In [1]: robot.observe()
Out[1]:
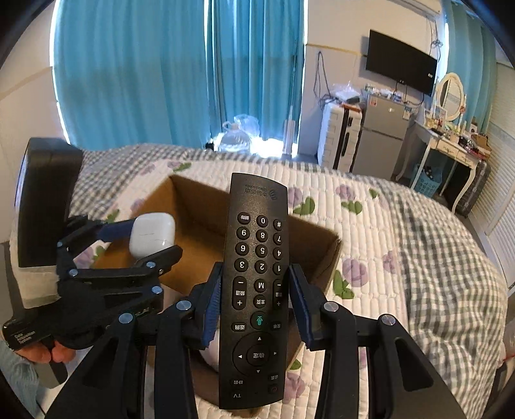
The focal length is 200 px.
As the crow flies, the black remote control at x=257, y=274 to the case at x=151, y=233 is 11.9 cm.
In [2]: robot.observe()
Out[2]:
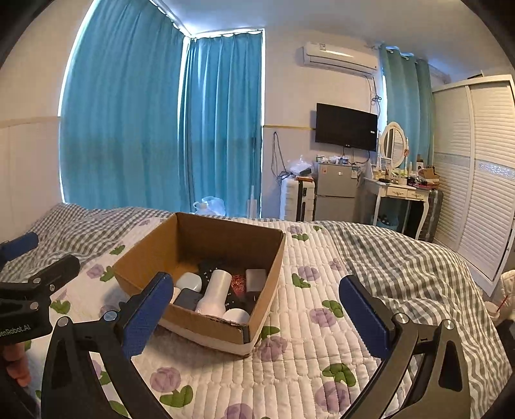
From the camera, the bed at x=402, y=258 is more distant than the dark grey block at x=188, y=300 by 6.8 cm.
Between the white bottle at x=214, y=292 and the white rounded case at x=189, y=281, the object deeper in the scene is the white rounded case.
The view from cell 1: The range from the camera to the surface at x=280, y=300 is 10.7 cm.
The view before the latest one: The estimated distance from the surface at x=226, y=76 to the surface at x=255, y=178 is 211.5 cm.
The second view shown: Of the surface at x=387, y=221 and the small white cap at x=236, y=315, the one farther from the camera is the surface at x=387, y=221.
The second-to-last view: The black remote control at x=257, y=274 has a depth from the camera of 10.8 cm.
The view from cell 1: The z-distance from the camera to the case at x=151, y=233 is 16.9 cm.
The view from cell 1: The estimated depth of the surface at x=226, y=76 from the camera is 166.5 cm.
